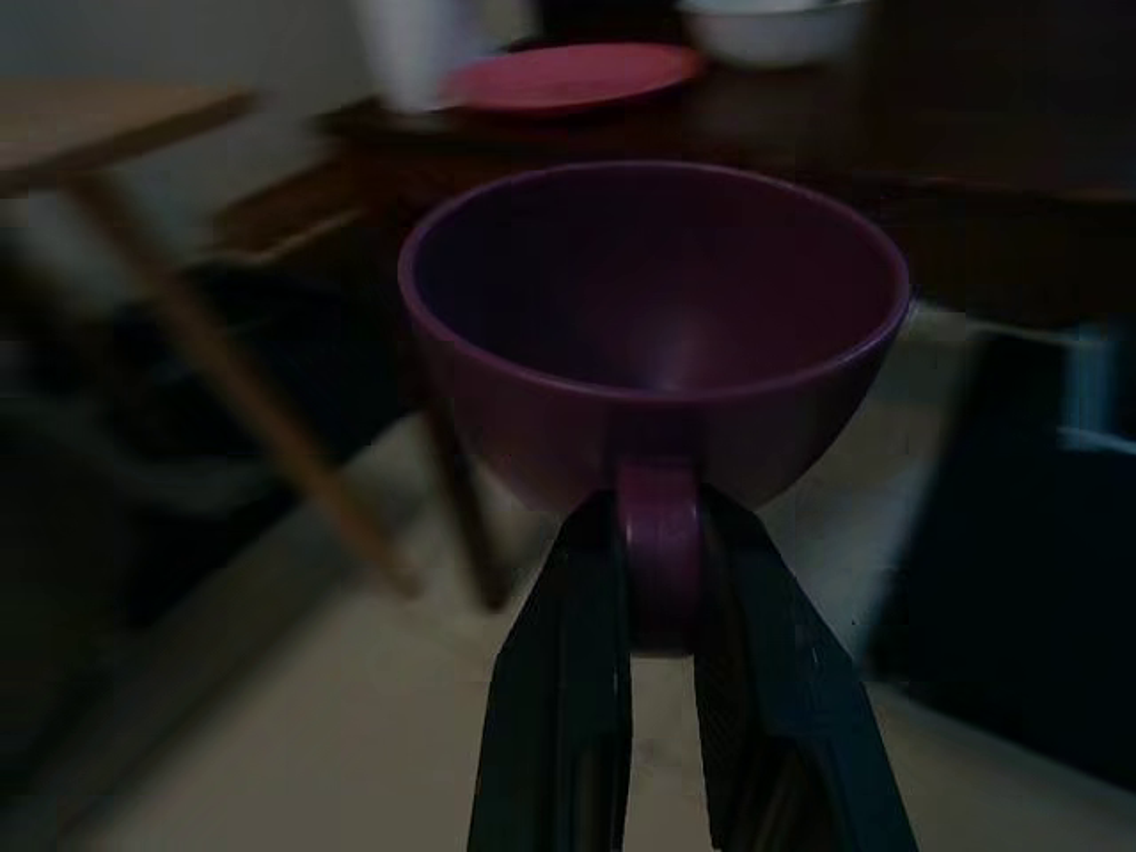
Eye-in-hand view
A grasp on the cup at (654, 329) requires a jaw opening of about 7.8 cm.
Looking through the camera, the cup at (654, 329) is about 17.7 cm away.
